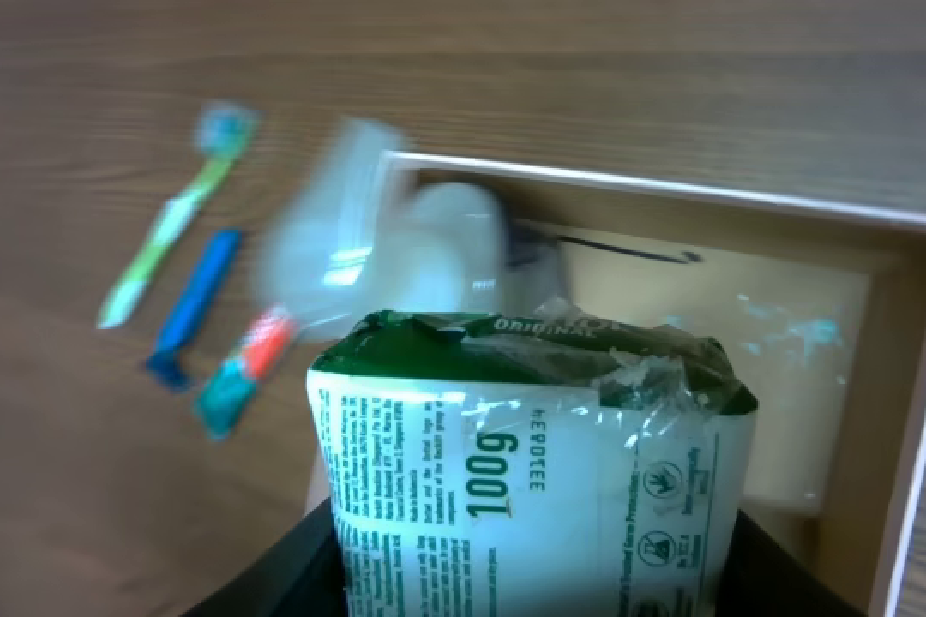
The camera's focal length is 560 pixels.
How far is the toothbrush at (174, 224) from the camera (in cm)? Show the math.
Real size ≈ 17.7 cm
Opposite edges: (124, 321), (236, 107)
Size in the image = sqrt((236 - 124)^2 + (321 - 107)^2) = 242 px
Depth = focal length * real size / size in the image = 560 * 17.7 / 242 = 41.0 cm
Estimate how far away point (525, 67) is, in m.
0.312
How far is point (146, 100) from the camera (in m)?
0.420
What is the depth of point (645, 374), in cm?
6.9
